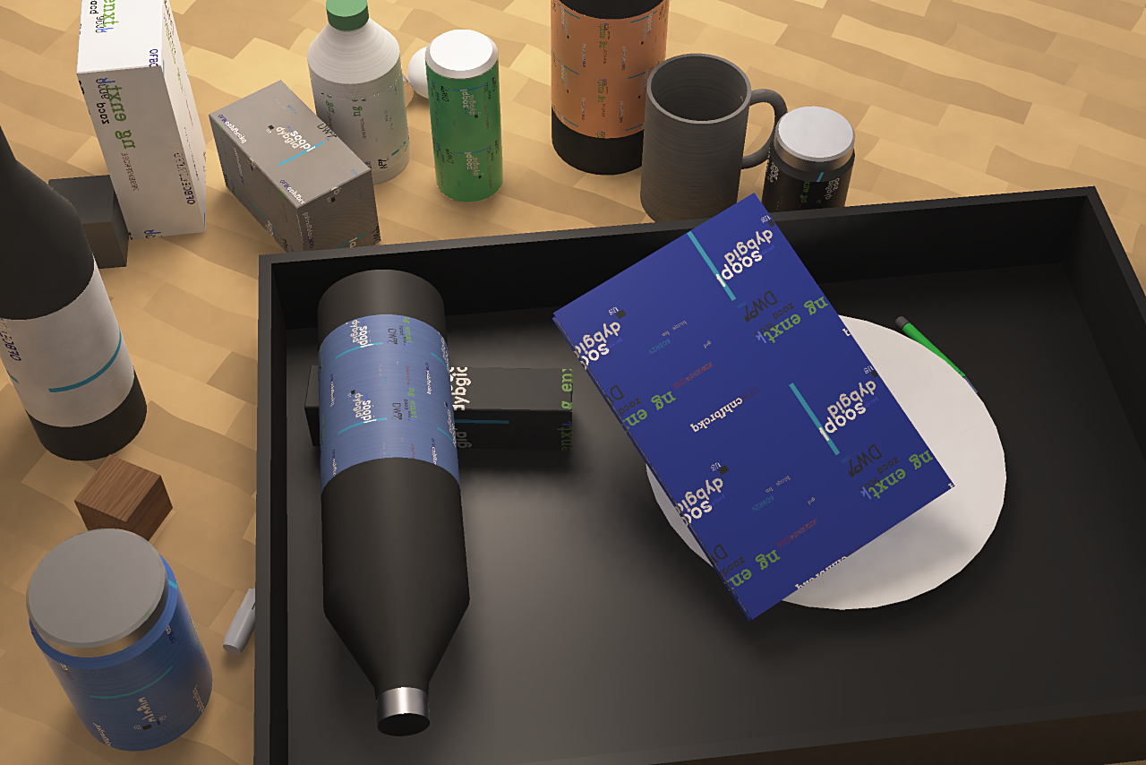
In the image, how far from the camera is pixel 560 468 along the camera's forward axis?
3.359 feet

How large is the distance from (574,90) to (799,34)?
0.880 ft

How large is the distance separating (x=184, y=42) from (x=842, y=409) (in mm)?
680

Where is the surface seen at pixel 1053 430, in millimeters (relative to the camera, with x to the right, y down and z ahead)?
(334, 33, 1046)

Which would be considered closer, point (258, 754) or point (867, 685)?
point (258, 754)

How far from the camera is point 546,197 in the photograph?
1.18 m

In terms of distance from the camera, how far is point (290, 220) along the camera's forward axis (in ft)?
3.60

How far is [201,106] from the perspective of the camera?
1245mm

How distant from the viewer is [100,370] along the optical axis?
0.97 m

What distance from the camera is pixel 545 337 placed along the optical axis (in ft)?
3.59

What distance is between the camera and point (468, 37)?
1.10m

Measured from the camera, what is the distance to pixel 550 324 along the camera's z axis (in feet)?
3.61

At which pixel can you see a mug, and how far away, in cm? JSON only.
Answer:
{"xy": [697, 151], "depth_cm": 109.4}

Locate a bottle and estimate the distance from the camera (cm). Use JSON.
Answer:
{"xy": [361, 88], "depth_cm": 111.2}

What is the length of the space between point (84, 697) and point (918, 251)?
2.140 feet

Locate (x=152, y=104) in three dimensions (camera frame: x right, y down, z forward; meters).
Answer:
(-0.294, -0.194, 1.053)

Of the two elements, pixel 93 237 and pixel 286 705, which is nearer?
pixel 286 705

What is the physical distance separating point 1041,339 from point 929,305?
83mm

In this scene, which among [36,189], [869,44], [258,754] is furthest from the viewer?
[869,44]
